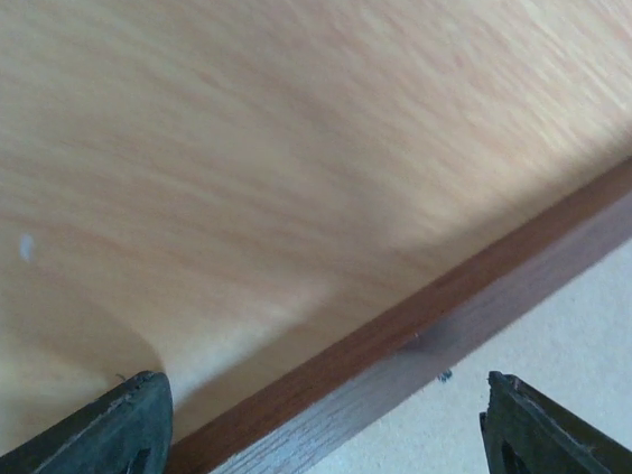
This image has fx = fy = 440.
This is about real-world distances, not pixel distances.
Can you estimate how far the spot at (x=401, y=253) is from the spot at (x=511, y=390)?
4.4 cm
Is the spot at (x=547, y=352) more in the foreground than the spot at (x=509, y=396)?
nope
What's the camera's distance to the spot at (x=401, y=253)?
11.7 cm
How far from the camera would you say the spot at (x=502, y=459) is?
8.9 cm
